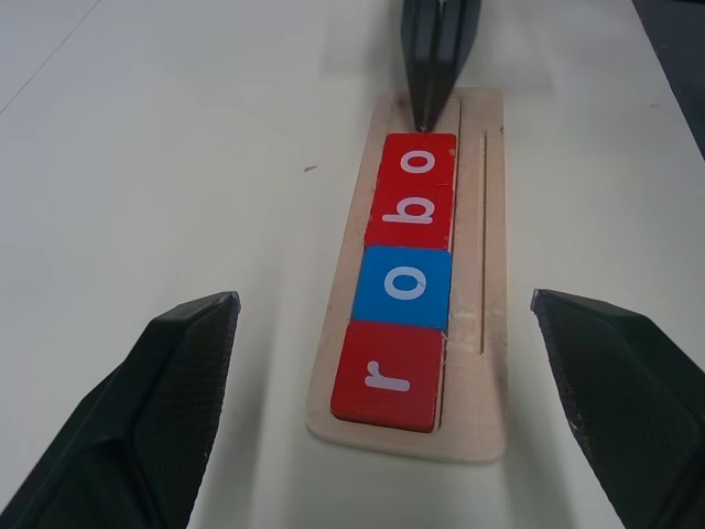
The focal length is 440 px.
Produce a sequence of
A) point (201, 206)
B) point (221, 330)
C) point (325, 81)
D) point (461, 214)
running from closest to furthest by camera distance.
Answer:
point (221, 330) → point (461, 214) → point (201, 206) → point (325, 81)

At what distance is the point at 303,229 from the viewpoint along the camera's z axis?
0.167 meters

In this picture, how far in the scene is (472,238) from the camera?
0.146 m

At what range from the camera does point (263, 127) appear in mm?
210

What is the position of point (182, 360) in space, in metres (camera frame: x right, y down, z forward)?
(-0.029, 0.016, 0.073)

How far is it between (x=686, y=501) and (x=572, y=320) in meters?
0.033

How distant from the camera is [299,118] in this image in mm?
210

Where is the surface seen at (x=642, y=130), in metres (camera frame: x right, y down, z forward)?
(0.116, -0.054, 0.172)

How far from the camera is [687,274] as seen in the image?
0.441 ft

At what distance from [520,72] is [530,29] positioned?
0.040 m

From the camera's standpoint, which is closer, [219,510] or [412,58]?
[219,510]

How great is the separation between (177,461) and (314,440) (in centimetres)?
5.5

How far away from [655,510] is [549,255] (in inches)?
3.64

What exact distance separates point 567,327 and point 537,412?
0.040 m

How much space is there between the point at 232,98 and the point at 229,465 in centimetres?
18.5

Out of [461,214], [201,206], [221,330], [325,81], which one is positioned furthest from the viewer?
[325,81]

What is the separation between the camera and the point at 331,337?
13.3 centimetres

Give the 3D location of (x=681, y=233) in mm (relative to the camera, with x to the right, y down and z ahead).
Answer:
(110, -11, 143)

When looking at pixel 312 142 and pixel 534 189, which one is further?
pixel 312 142

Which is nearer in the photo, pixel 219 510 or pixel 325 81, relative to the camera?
pixel 219 510

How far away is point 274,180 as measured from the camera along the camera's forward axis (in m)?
0.187

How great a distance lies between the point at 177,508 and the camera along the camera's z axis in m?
0.071

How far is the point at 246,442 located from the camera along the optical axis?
12.3 centimetres
